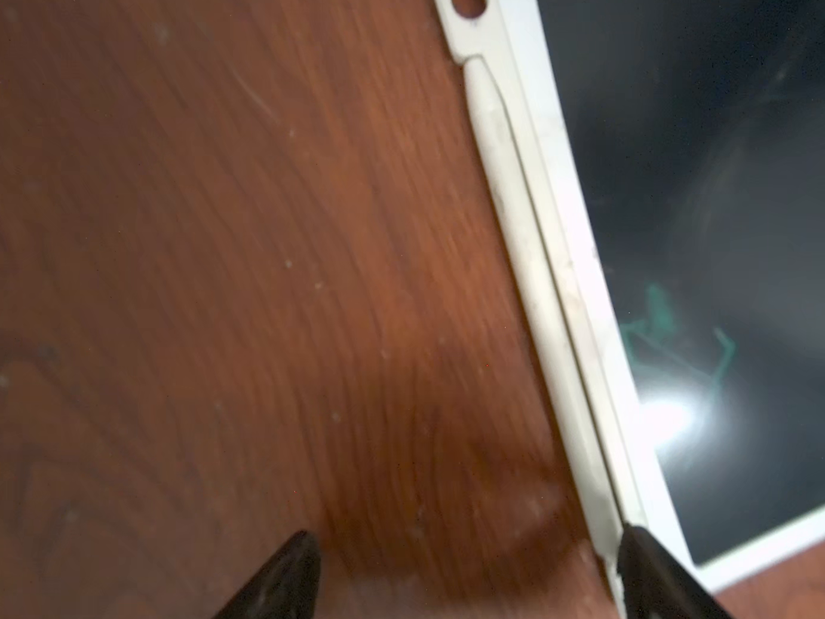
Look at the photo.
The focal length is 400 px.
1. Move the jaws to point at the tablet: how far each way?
right 3.0 inches, up 3.2 inches
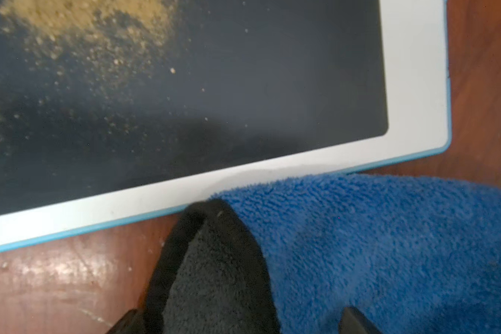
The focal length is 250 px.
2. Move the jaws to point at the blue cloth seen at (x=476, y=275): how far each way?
right 3.5 inches, up 0.5 inches
